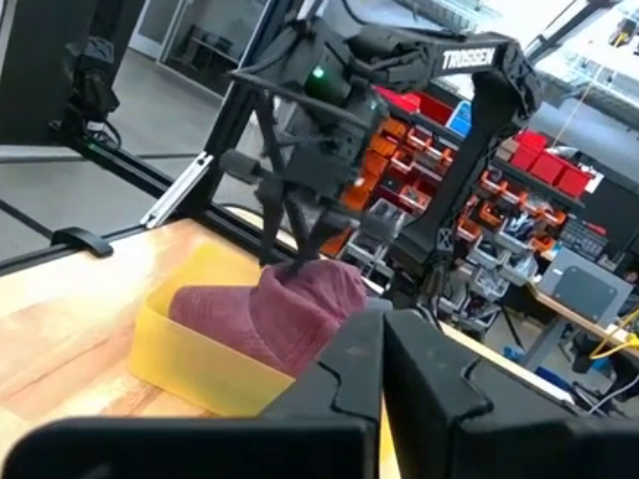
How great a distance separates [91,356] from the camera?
15.24 inches

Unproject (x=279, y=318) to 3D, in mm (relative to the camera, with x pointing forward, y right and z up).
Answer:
(392, -32, -65)

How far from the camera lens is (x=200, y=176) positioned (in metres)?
0.701

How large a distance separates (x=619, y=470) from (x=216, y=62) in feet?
16.158

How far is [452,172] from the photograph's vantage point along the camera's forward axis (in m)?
0.671

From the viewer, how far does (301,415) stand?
58mm

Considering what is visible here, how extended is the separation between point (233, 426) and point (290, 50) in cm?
41.3

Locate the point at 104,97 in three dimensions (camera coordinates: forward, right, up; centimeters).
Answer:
(73.9, -33.0, 21.9)

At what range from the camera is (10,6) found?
1984mm

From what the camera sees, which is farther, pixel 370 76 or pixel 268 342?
pixel 370 76

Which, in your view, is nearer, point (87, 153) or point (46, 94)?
point (87, 153)

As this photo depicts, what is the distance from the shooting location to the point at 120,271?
512 mm

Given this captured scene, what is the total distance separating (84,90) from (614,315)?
6.524 feet

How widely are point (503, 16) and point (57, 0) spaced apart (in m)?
3.064

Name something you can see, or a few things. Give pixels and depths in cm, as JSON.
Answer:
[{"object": "yellow bin", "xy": [178, 346], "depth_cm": 37.3}]

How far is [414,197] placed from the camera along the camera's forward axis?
7.116ft

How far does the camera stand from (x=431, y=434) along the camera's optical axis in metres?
0.067

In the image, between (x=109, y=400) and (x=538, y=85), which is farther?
(x=538, y=85)
